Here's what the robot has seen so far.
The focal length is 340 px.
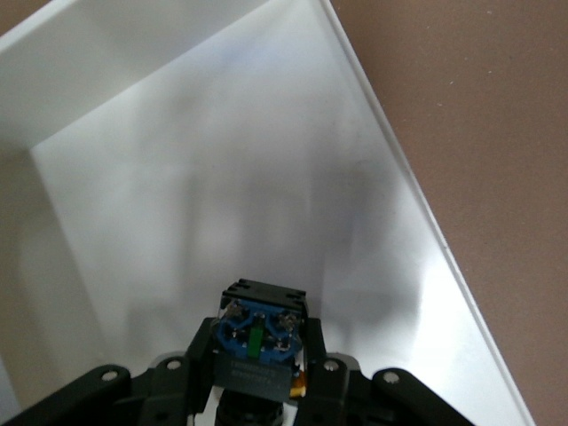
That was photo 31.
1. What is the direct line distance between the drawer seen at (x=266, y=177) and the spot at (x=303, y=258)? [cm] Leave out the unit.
4
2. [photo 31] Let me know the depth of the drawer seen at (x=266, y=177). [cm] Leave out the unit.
17
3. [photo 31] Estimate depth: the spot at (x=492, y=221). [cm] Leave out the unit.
22
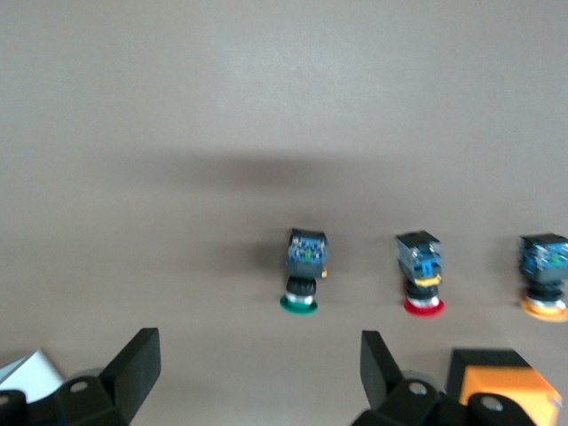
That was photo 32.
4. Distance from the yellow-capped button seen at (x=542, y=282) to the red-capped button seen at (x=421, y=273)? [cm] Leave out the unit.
12
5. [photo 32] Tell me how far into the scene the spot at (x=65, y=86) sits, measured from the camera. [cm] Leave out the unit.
30
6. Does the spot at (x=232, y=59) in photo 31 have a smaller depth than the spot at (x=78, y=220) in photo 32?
yes
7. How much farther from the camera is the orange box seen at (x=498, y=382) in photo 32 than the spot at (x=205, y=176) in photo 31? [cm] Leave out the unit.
16
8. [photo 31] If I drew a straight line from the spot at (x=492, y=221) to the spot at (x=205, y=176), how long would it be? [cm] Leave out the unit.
18
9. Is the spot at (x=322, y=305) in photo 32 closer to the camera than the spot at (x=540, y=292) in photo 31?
no
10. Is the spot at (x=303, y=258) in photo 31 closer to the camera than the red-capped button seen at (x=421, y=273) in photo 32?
yes
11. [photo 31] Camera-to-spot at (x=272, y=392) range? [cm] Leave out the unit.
13
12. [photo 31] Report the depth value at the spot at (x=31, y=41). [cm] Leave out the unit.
12
